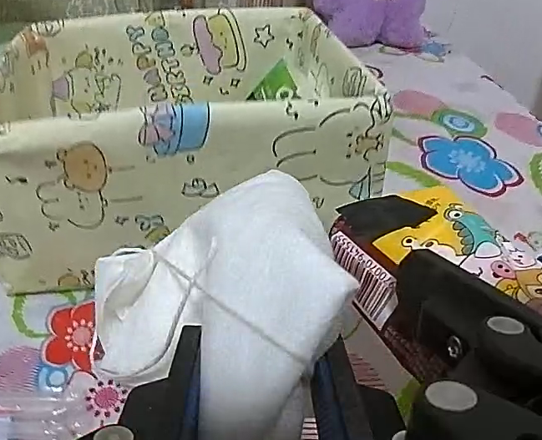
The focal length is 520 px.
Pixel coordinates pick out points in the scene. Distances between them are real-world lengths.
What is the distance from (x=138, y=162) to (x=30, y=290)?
3.91 inches

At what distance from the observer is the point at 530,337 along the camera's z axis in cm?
8.0

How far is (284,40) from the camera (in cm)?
33.5

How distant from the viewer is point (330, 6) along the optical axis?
0.556 m

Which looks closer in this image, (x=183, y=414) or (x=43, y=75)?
(x=183, y=414)

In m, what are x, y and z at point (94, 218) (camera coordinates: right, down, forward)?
(-0.078, -0.001, 0.218)

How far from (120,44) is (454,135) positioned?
26.8 centimetres

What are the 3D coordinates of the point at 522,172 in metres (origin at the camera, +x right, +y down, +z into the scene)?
(0.193, -0.036, 0.360)

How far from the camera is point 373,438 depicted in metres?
0.080

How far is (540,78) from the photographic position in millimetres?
806

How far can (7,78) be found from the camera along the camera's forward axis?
249mm

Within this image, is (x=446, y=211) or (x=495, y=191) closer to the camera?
(x=446, y=211)

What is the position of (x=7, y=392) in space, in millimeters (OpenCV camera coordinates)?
(-118, 78, 200)

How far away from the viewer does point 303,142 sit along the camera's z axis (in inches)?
8.48

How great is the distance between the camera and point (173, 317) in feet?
0.394

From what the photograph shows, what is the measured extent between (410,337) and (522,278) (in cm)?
3.7

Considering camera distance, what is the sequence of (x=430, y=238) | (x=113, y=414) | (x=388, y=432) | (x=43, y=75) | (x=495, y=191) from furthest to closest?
(x=495, y=191) → (x=43, y=75) → (x=113, y=414) → (x=430, y=238) → (x=388, y=432)

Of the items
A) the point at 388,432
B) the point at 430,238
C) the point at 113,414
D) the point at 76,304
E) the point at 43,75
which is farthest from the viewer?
the point at 43,75

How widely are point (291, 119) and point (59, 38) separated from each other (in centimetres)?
19.1

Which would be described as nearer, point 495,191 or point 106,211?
point 106,211

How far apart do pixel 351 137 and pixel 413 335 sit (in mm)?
117

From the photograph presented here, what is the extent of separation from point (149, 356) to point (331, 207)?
14.1 cm

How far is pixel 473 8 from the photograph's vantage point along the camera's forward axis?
2.333 ft
